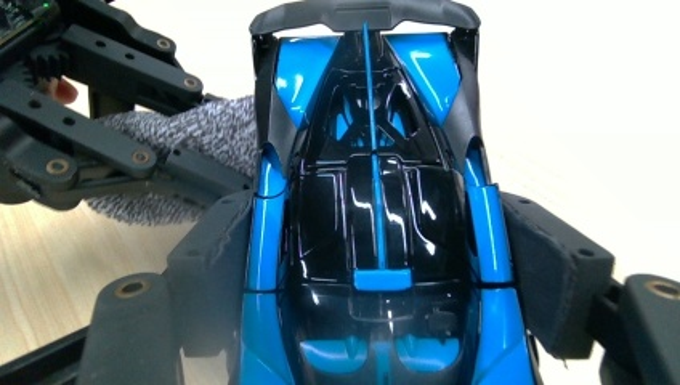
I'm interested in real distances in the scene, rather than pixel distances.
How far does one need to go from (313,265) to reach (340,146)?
0.03 meters

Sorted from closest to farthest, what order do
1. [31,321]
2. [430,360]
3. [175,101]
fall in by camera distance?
[430,360] → [175,101] → [31,321]

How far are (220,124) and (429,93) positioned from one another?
0.261 feet

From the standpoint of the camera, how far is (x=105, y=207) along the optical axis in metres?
0.14

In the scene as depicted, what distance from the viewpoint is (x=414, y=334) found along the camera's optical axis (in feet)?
0.25

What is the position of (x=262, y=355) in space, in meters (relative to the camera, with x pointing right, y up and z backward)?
(-0.016, -0.034, -0.071)

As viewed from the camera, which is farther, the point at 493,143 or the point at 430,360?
the point at 493,143

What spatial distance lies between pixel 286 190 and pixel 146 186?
69mm

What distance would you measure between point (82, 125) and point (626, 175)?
0.848ft

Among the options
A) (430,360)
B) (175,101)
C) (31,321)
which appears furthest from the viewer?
(31,321)

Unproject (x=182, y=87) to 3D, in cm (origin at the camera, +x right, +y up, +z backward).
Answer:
(-6.3, 4.2, -14.0)

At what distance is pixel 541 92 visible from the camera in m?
0.24

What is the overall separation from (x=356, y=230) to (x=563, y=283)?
42 millimetres

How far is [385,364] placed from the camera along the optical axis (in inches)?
2.87

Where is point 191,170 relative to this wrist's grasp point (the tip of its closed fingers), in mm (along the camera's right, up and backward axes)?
(-61, 14, -10)

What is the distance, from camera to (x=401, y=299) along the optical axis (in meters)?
0.08

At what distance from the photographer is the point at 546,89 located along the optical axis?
239mm

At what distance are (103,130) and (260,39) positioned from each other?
0.06m

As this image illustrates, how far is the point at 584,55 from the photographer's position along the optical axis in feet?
0.83

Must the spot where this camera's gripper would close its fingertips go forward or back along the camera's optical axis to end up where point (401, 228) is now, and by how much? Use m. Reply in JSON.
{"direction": "back", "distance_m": 0.032}

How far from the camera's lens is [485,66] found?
0.852 ft

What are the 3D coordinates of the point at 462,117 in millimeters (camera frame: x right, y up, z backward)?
(30, 18, -85)

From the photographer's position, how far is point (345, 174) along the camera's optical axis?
8.4cm

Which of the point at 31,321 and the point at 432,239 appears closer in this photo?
the point at 432,239

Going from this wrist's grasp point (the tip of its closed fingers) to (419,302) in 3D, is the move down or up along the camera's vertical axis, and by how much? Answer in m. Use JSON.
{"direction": "down", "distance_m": 0.018}

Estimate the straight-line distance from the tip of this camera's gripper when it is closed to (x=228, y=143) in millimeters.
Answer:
60
